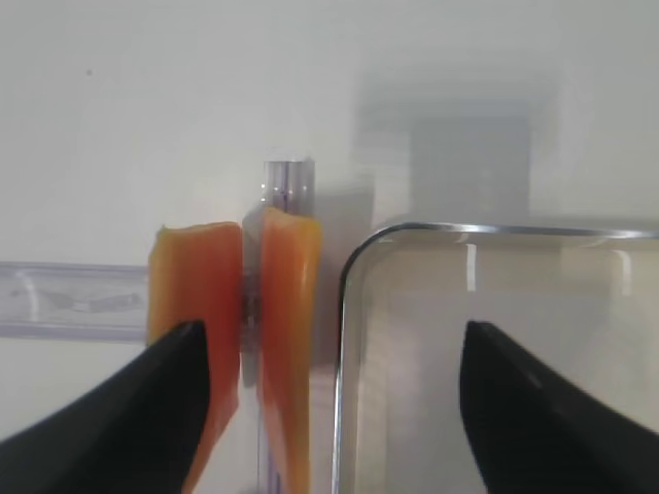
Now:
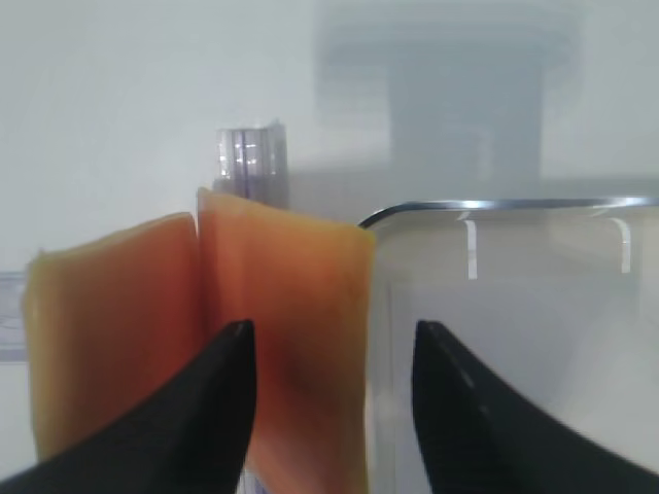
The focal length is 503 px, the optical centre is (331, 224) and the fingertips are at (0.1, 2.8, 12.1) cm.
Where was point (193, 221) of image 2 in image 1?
[240, 230]
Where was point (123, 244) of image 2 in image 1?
[203, 233]
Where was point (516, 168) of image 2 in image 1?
[510, 203]
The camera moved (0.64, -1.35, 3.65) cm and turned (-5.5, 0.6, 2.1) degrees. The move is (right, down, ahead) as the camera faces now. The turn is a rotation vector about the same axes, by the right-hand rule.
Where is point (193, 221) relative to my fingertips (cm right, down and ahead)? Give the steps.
In image 1: (240, 230)
Lens distortion: small
Corrected for the turn = (240, 230) rotated by (5.5, -0.6, -2.1) degrees = (234, 185)
Disparity in x = 234 − 193 = 41 px
Pixels from centre = 234 − 331 = -97 px
Depth = (focal length × move right − pixels from centre × move ahead) / disparity = (503 × 0.64 − (-97) × 3.65) / 41 = (321.92 − (-354.05)) / 41 = 675.97 / 41 = 16.5 cm
Right of the camera = (x − centre x) × depth / focal length = (193 − 331) × 16.5 / 503 = -4.5 cm
Down from the camera = (y − centre y) × depth / focal length = (221 − 224) × 16.5 / 503 = -0.1 cm
From the fingertips = (right, down, depth) − fingertips = (-4.5, -0.1, 16.5) − (0.1, 2.8, 12.1) = (-4.6, -2.9, 4.4) cm
Between the fingers? no
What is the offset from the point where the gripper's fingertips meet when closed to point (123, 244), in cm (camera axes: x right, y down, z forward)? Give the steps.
In image 1: (203, 233)
Lens distortion: small
Corrected for the turn = (203, 233) rotated by (5.5, -0.6, -2.1) degrees = (197, 189)
Disparity in x = 197 − 123 = 74 px
Pixels from centre = 197 − 331 = -134 px
Depth = (focal length × move right − pixels from centre × move ahead) / disparity = (503 × 0.64 − (-134) × 3.65) / 74 = (321.92 − (-489.1)) / 74 = 811.02 / 74 = 11.0 cm
Right of the camera = (x − centre x) × depth / focal length = (123 − 331) × 11.0 / 503 = -4.5 cm
Down from the camera = (y − centre y) × depth / focal length = (244 − 224) × 11.0 / 503 = 0.4 cm
From the fingertips = (right, down, depth) − fingertips = (-4.5, 0.4, 11.0) − (0.1, 2.8, 12.1) = (-4.6, -2.4, -1.1) cm
Between the fingers? no
